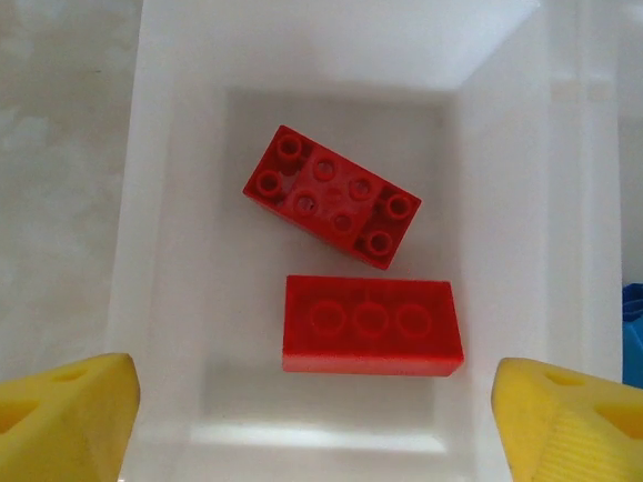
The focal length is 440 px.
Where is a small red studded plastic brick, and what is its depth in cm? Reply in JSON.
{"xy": [347, 325], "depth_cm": 15.9}
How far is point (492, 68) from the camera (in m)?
0.15
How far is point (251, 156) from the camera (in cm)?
19.2
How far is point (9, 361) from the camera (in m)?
0.18
